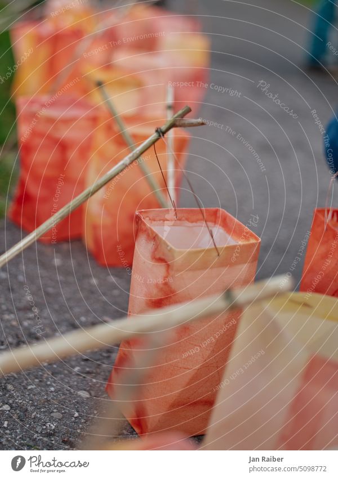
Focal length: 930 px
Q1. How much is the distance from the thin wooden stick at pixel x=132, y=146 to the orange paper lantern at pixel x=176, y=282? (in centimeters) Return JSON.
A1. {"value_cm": 32.1}

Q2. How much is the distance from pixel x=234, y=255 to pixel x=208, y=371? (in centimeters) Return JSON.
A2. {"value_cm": 13.9}

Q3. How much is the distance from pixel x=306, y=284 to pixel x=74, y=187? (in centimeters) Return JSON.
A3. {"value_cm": 55.8}

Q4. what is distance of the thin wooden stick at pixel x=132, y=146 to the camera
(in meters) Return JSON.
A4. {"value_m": 1.276}

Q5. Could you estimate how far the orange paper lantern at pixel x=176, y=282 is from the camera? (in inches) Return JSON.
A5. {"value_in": 39.9}

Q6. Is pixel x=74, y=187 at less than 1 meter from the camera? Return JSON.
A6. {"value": false}

